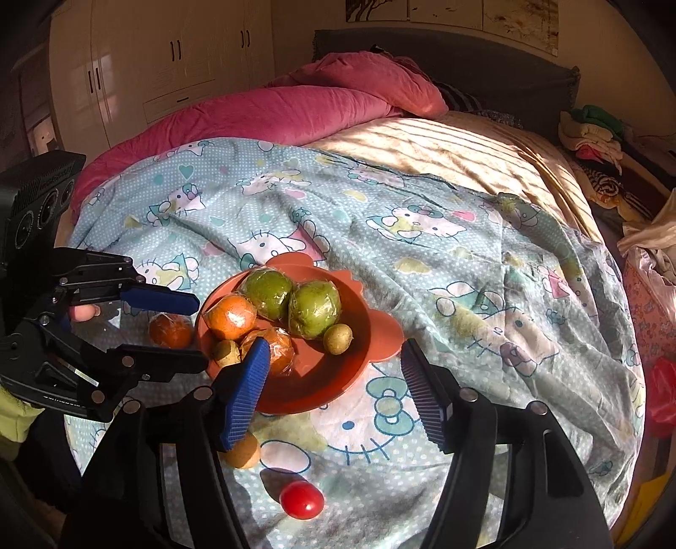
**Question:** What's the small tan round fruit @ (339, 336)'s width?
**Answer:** Approximately 0.021 meters.

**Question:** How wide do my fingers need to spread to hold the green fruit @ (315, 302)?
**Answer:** Approximately 0.040 meters.

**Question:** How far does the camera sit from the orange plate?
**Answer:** Approximately 0.180 meters.

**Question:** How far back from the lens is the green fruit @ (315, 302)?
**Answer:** Approximately 0.193 meters.

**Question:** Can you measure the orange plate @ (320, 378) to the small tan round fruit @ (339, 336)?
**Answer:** Approximately 0.035 meters.

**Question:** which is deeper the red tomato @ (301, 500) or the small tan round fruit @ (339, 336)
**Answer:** The small tan round fruit.

